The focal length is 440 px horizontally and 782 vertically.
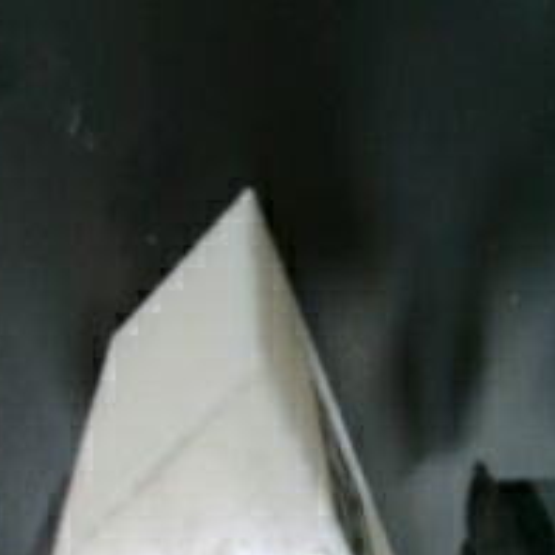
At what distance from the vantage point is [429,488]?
9.4cm

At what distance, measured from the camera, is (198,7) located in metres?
0.067

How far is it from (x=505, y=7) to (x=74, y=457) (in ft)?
0.286

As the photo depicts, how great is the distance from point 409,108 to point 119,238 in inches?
1.96

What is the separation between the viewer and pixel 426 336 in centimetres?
8.4

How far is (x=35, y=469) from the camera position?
0.085 metres

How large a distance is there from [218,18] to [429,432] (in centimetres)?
6.1

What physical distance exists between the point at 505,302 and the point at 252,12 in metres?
0.056

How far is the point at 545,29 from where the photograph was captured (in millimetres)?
72

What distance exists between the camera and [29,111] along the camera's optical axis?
2.70 inches

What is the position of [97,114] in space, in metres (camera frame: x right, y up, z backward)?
(-0.028, 0.014, -0.069)

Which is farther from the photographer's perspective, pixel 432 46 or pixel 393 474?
pixel 393 474

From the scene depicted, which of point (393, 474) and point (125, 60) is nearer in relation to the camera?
point (125, 60)

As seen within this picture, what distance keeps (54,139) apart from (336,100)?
0.045 metres

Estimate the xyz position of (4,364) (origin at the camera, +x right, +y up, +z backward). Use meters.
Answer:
(-0.048, -0.009, -0.079)

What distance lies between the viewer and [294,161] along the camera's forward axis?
0.242 feet

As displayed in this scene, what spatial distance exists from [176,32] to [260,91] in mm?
14

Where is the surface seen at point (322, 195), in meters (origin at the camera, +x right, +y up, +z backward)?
(0.008, 0.008, -0.076)

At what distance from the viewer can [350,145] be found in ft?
0.242

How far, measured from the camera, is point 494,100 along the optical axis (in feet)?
0.242
